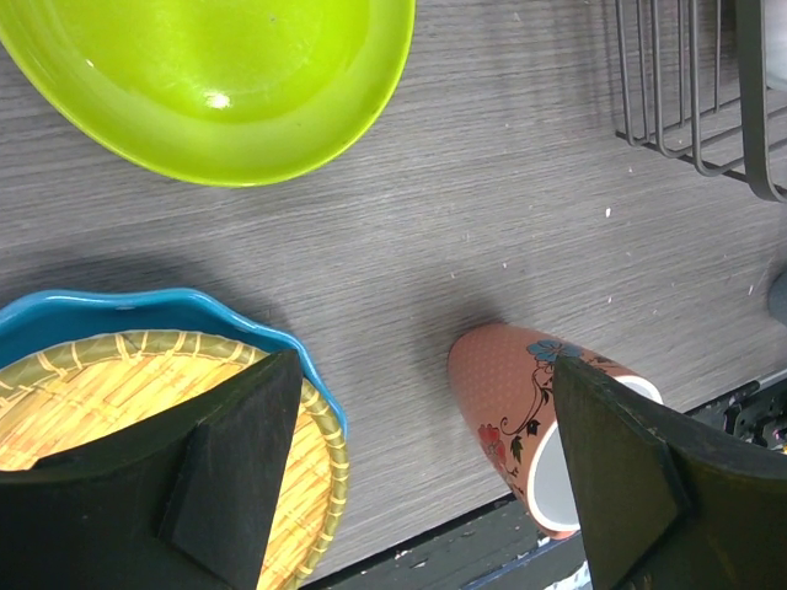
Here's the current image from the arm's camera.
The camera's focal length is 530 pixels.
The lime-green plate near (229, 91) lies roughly 14.4 centimetres from the fingertips.
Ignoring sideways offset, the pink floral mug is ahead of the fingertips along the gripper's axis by 6.7 centimetres.
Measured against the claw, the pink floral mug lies right.
